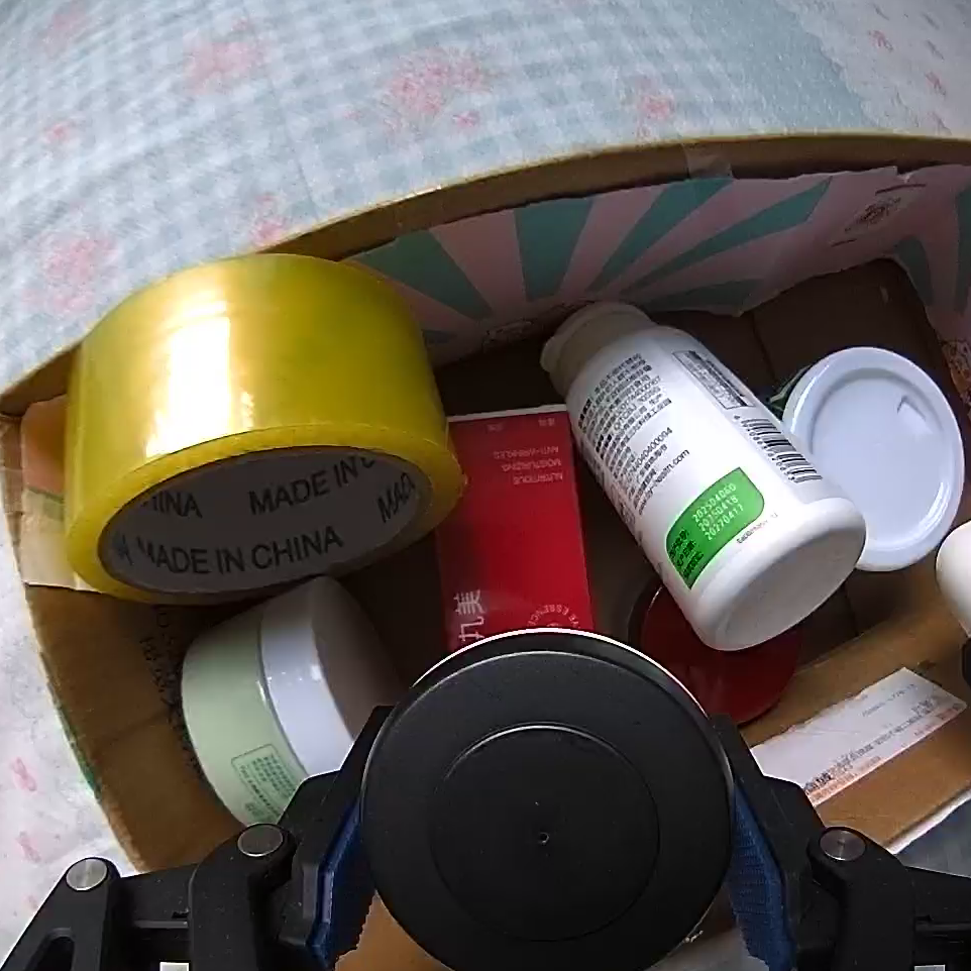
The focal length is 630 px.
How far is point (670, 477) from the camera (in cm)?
14.2
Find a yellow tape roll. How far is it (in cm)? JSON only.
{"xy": [250, 423], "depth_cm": 9.7}
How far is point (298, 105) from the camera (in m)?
0.190
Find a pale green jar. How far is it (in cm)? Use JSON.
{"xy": [273, 691], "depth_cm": 13.6}
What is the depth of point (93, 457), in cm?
9.3
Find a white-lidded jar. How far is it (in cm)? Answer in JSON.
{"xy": [876, 453], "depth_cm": 16.9}
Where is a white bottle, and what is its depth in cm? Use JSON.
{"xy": [707, 483], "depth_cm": 13.5}
